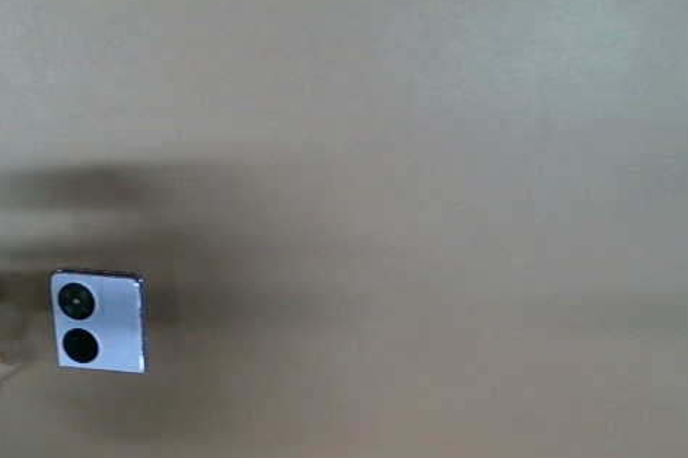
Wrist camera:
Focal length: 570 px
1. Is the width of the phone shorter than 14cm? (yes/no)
yes
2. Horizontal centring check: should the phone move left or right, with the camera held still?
right
